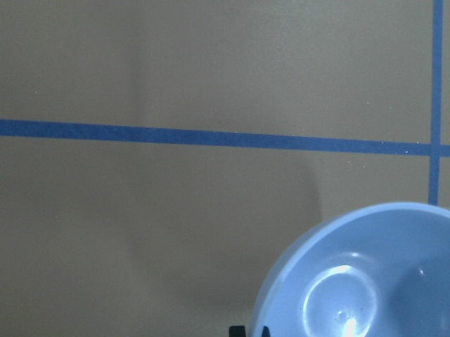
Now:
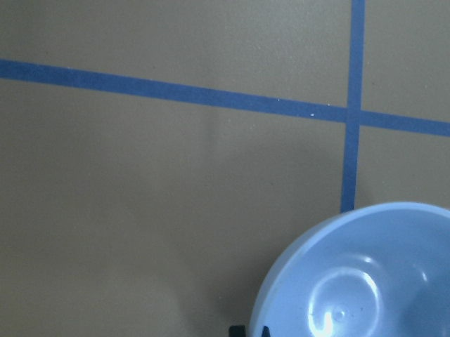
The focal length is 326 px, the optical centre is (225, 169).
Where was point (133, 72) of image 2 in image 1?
[279, 131]
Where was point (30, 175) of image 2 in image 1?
[212, 217]
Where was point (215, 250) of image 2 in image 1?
hidden
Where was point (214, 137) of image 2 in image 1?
[337, 176]
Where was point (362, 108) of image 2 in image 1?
[441, 143]
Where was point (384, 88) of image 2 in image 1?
out of view
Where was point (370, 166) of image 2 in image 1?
[447, 188]
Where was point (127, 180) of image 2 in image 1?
[279, 214]
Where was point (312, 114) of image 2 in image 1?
[406, 151]
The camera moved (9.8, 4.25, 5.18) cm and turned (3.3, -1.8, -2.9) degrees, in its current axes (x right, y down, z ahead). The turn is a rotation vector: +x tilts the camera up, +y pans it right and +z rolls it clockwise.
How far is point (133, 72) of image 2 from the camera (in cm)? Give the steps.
In image 1: (279, 131)
Lens distortion: small
With the camera's turn undone = (279, 131) rotated by (-3.3, 1.8, 2.9) degrees = (291, 153)
Disparity in x = 291 - 133 = 158 px
Pixels from centre = 291 - 225 = 66 px
Depth = (focal length * move right - pixels from centre * move ahead) / disparity = (326 * 9.8 - 66 * 5.18) / 158 = (3194.8 - 341.88) / 158 = 2852.92 / 158 = 18.1 cm
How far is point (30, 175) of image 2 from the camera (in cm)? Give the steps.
In image 1: (212, 217)
Lens distortion: small
With the camera's turn undone = (212, 217) rotated by (-3.3, 1.8, 2.9) degrees = (219, 236)
Disparity in x = 219 - 30 = 189 px
Pixels from centre = 219 - 225 = -6 px
Depth = (focal length * move right - pixels from centre * move ahead) / disparity = (326 * 9.8 - (-6) * 5.18) / 189 = (3194.8 - (-31.08)) / 189 = 3225.88 / 189 = 17.1 cm
